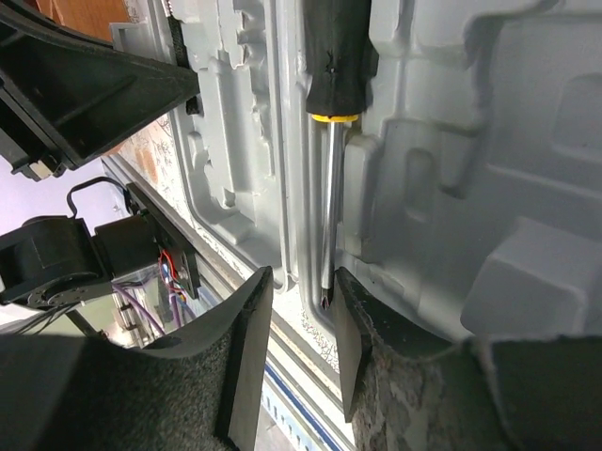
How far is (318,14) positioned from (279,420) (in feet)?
1.02

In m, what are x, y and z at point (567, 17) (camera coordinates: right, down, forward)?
(0.051, -0.041, 0.070)

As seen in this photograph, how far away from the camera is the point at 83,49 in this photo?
0.18m

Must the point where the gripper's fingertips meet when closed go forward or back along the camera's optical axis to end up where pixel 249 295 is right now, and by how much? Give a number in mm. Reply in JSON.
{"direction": "back", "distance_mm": 40}

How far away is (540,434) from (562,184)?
6.8 cm

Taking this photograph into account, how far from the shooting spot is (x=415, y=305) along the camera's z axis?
13.2 centimetres

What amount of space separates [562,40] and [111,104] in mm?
205

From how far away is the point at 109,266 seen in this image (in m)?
0.39

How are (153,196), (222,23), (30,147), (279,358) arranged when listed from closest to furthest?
1. (222,23)
2. (30,147)
3. (279,358)
4. (153,196)

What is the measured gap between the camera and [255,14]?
14.4cm

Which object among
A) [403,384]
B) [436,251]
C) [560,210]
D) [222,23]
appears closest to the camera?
[403,384]

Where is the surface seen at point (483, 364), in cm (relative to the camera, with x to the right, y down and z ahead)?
(1.5, 1.2, 3.2)

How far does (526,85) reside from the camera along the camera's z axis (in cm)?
7.8

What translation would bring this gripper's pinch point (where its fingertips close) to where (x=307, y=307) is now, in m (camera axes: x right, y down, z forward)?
(0.002, 0.015, 0.011)

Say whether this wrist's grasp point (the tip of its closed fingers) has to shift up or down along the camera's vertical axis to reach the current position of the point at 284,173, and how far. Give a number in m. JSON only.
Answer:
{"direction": "up", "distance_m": 0.041}

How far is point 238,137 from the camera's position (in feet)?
0.61

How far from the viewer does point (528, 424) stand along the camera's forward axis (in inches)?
1.13

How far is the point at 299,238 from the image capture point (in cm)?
14.9

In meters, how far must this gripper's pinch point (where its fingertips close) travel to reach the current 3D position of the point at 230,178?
0.08

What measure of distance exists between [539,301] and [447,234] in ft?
0.10

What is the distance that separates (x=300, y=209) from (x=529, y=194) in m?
0.08

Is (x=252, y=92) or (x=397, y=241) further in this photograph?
(x=252, y=92)

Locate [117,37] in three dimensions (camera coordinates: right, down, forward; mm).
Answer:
(-102, -105, 198)

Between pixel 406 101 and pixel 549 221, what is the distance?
48 millimetres

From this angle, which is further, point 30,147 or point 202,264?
point 202,264

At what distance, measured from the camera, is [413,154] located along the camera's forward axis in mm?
109

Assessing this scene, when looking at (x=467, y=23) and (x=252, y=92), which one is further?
(x=252, y=92)
